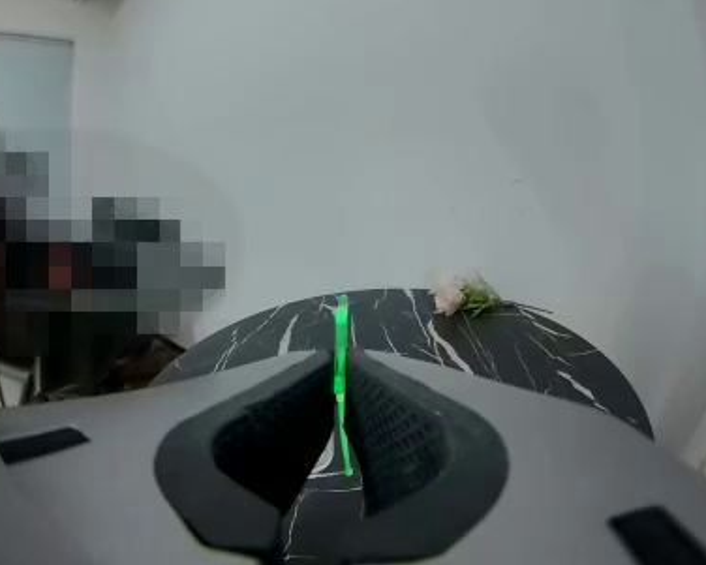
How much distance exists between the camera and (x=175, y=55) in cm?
101.1

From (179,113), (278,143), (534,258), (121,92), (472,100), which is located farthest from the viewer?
(121,92)

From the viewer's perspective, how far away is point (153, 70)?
3.682 feet

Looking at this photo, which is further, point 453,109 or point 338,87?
point 338,87

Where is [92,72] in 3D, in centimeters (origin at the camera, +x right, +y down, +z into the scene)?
(-212.5, -154.7, 135.8)

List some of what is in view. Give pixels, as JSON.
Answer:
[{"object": "stick", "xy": [340, 372]}]

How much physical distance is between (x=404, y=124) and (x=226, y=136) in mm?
760

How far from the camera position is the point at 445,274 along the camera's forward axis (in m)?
0.804

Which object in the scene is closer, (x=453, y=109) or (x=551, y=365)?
(x=551, y=365)

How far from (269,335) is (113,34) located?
2.670 meters

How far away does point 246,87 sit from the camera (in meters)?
0.880

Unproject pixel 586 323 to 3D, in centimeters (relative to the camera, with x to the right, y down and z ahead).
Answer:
(62.7, 14.3, 67.7)

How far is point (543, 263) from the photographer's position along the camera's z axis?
67.8cm

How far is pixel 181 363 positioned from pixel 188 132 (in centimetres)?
111.2

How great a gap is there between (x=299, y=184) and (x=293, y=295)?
0.423m

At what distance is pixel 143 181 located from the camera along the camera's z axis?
4.649ft

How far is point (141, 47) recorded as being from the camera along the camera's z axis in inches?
44.28

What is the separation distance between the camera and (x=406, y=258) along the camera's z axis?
33.07 inches
